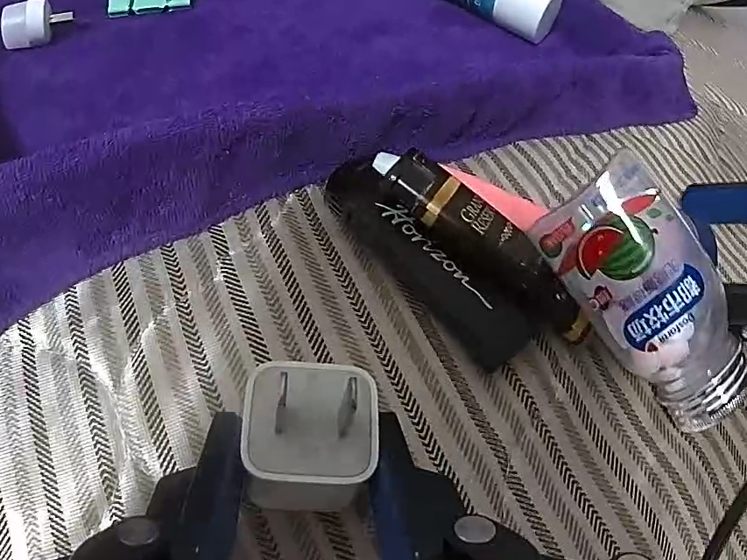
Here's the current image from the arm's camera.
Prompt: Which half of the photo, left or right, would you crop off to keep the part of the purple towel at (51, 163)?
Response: Right.

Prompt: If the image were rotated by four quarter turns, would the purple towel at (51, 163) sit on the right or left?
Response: Left.

